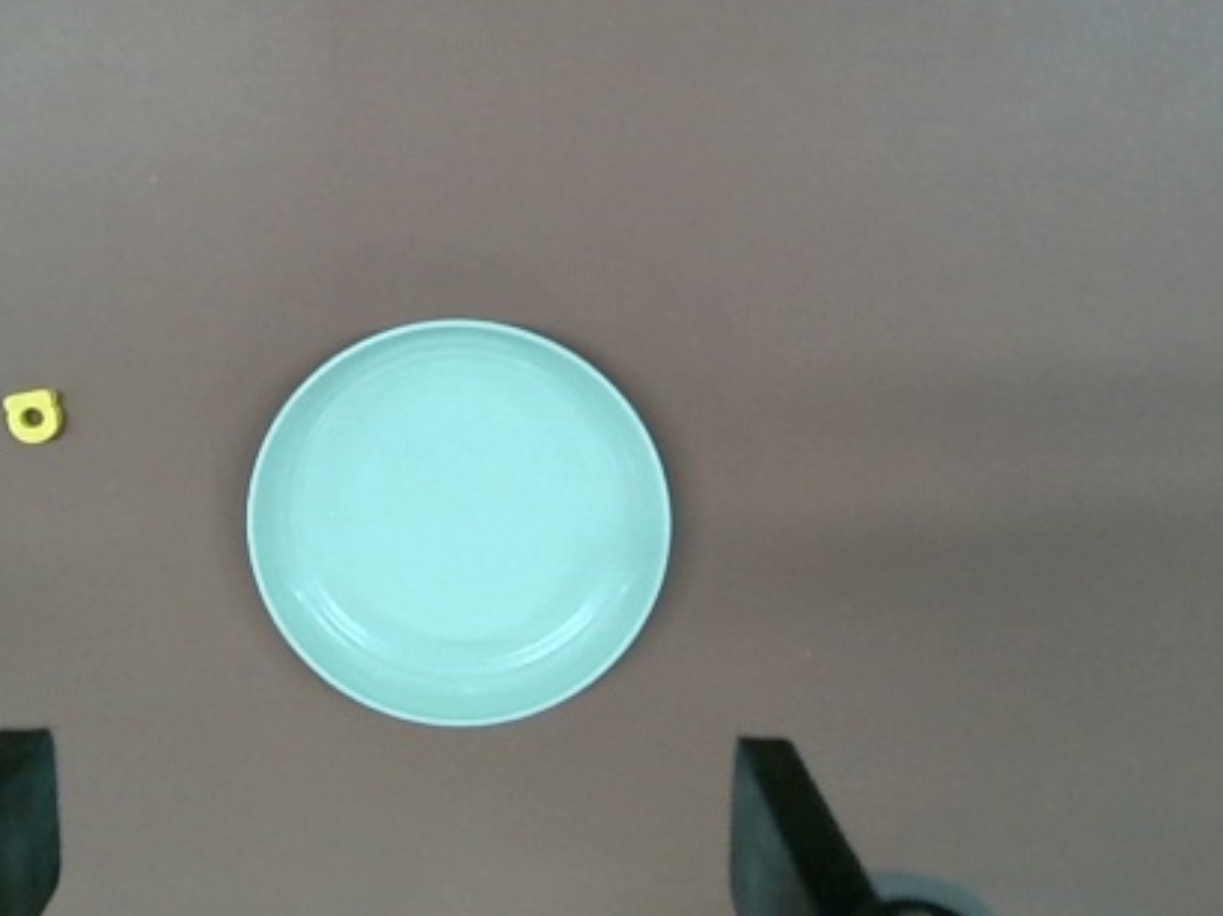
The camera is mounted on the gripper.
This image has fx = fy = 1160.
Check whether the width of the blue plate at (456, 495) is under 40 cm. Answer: Yes.
